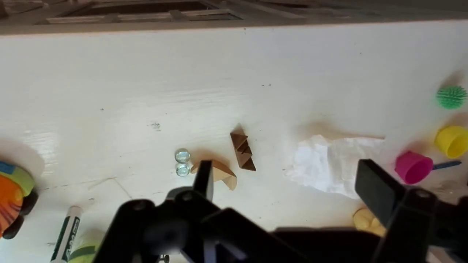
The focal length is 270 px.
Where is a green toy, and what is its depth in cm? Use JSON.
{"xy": [452, 97], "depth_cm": 42.0}
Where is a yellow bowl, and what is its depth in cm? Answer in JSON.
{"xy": [452, 141], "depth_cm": 46.1}
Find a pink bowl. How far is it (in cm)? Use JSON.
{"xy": [412, 168], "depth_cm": 49.5}
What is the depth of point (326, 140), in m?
0.38
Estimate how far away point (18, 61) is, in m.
0.26
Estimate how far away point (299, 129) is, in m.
0.40
